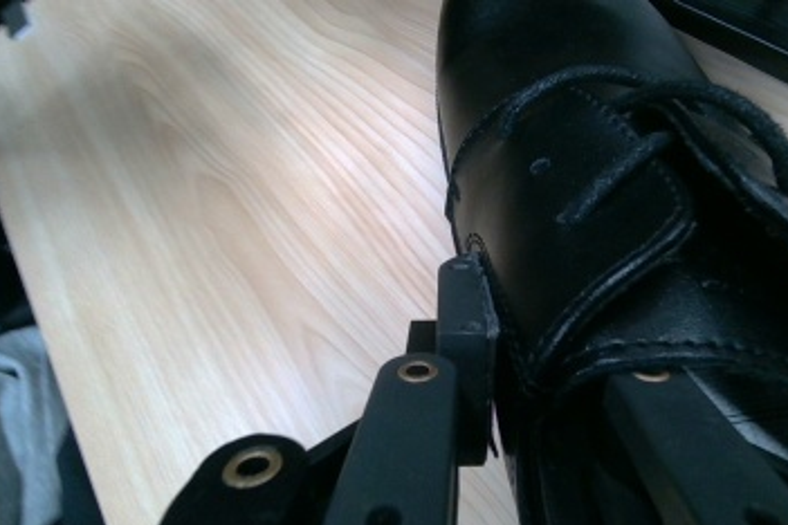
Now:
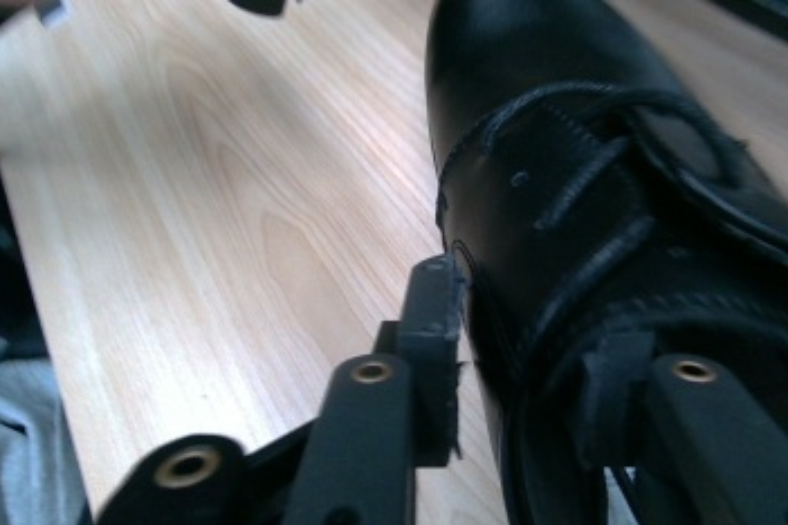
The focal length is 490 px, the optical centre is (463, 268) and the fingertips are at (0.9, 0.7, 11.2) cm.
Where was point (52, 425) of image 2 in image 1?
[39, 369]
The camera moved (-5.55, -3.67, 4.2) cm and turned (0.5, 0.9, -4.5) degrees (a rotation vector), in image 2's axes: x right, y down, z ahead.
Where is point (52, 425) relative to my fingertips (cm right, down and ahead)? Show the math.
Match in image 1: (39, 369)
Lens distortion: small
With the camera's turn undone = (39, 369) rotated by (-0.5, -0.9, 4.5) degrees = (18, 340)
Shift in y = 340 - 425 = -85 px
Pixels from centre = 340 - 268 = 72 px
Depth = (focal length × move down - pixels from centre × move ahead) / shift = (490 × (-3.67) - 72 × 4.2) / (-85) = (-1798.3 - 302.4) / (-85) = -2100.7 / (-85) = 24.7 cm
Right of the camera ≈ -20.9 cm
Down from the camera ≈ 8.0 cm
Offset = (right, down, depth) - fingertips = (-20.9, 8.0, 24.7) - (0.9, 0.7, 11.2) = (-21.8, 7.3, 13.5) cm
Between the fingers? no
